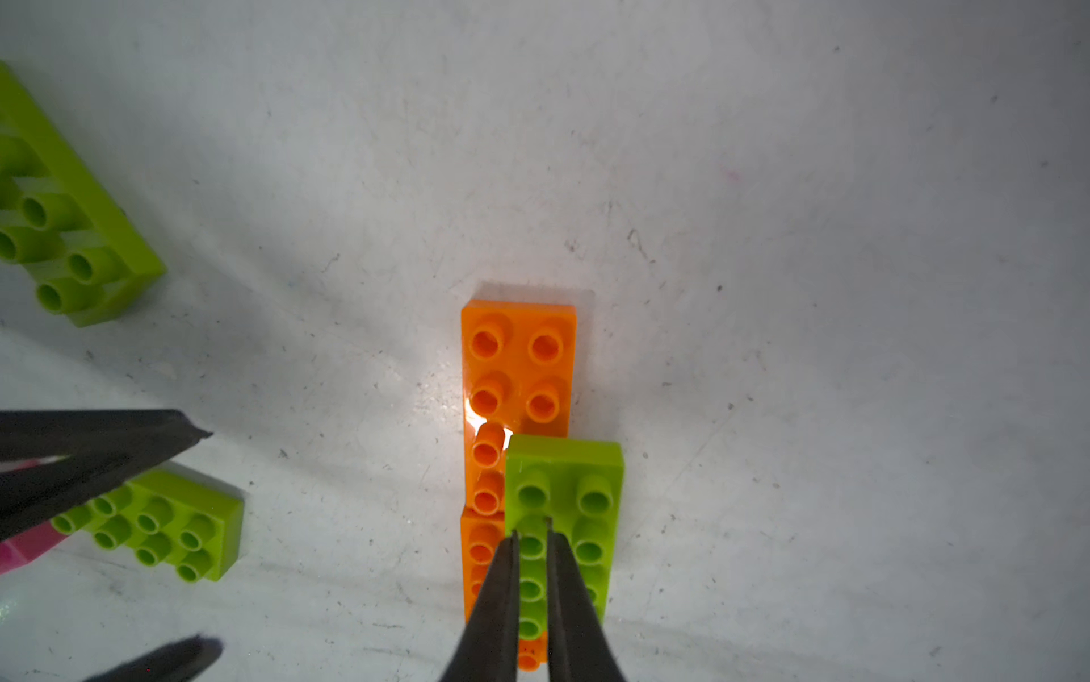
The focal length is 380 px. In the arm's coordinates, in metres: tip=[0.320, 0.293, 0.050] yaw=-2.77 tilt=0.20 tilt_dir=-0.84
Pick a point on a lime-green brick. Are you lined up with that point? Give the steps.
Lime-green brick: pixel (589, 472)
Going straight down, the gripper lands at: (540, 525)
Offset right in the picture ≈ 0.013 m
Offset up in the picture ≈ 0.015 m
Picture right, in the arm's axes = (cos(yaw), sin(yaw)) = (cos(-2.77), sin(-2.77)) = (-0.932, -0.363)
Picture up, in the arm's axes = (-sin(yaw), cos(yaw)) = (0.363, -0.932)
Move = offset right · picture right + offset up · picture up = 0.013 · (-0.932, -0.363) + 0.015 · (0.363, -0.932) = (-0.007, -0.019) m
Goal = tip + move = (0.320, 0.293) + (-0.007, -0.019) = (0.313, 0.274) m
Length of the move = √((-0.007)² + (-0.019)²) = 0.02025 m
Lined up (within 0.02 m)? 0.02025 ≥ 0.02, so no
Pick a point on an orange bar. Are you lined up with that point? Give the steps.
Orange bar: pixel (515, 365)
Going straight down, the gripper lands at: (540, 525)
Offset right in the picture ≈ -0.008 m
Offset up in the picture ≈ 0.038 m
Picture right, in the arm's axes = (cos(yaw), sin(yaw)) = (cos(-2.77), sin(-2.77)) = (-0.932, -0.363)
Picture up, in the arm's axes = (-sin(yaw), cos(yaw)) = (0.363, -0.932)
Move = offset right · picture right + offset up · picture up = -0.008 · (-0.932, -0.363) + 0.038 · (0.363, -0.932) = (0.021, -0.033) m
Goal = tip + move = (0.320, 0.293) + (0.021, -0.033) = (0.341, 0.260) m
Length of the move = √(0.021² + (-0.033)²) = 0.039 m
Lined up (within 0.02 m)? 0.039 ≥ 0.02, so no
